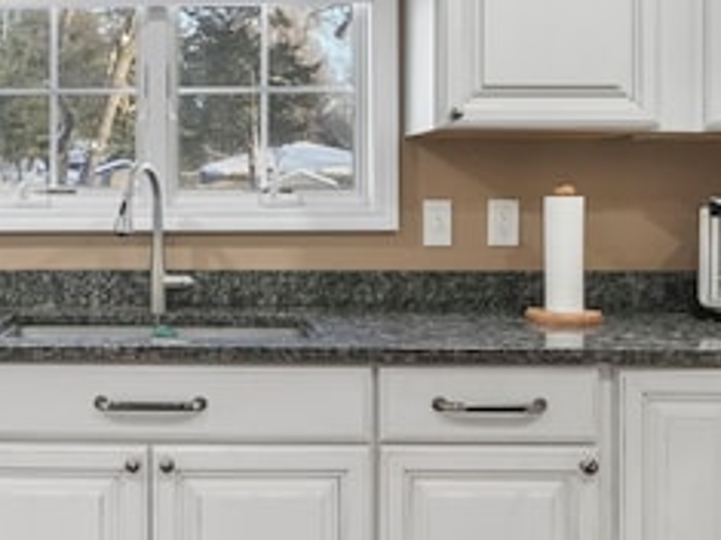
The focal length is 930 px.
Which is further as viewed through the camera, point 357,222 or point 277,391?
point 357,222

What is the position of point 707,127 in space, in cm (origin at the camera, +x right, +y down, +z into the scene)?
(77, -34, 235)

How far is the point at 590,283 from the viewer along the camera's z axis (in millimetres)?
2620

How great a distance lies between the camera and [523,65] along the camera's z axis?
2254 mm

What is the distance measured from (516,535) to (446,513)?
0.15 meters

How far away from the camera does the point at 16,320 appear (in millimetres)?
2302

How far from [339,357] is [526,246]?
0.88m

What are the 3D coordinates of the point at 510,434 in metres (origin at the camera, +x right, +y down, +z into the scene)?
(0.28, 0.33, 2.01)

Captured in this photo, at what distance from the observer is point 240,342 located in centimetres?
208

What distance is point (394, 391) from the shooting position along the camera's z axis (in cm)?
197

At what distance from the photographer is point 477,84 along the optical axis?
7.36 ft

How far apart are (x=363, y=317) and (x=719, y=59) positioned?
1008 mm

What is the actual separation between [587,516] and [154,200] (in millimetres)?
1197

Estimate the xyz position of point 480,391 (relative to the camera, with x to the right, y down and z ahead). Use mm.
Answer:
(222, 241, 1994)

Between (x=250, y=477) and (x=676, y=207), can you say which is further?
(x=676, y=207)

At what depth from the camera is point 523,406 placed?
6.57 ft

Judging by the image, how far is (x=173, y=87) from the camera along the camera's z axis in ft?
8.20

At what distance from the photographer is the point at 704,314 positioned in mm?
2532

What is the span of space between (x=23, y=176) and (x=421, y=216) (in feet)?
3.60

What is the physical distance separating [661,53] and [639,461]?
0.93m

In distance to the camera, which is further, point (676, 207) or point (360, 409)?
point (676, 207)
